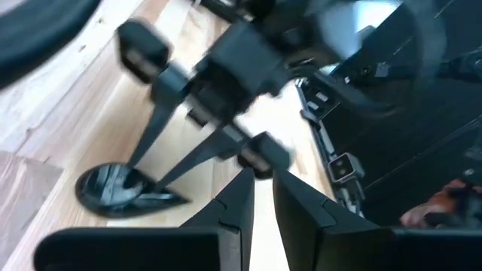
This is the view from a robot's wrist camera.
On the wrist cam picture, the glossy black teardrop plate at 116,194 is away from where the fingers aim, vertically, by 54 mm down.
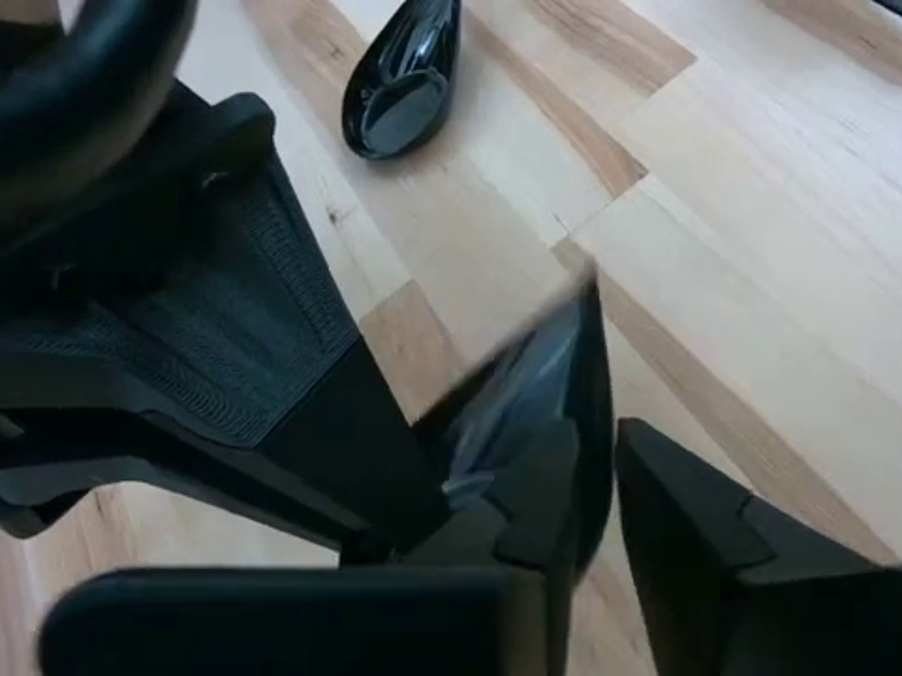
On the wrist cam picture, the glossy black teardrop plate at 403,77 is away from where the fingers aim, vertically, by 73 mm up.
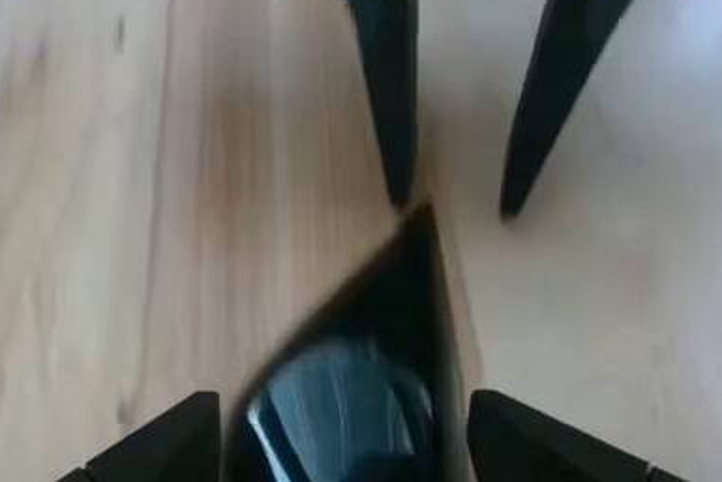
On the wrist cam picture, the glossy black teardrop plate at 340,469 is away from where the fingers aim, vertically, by 11 mm down.
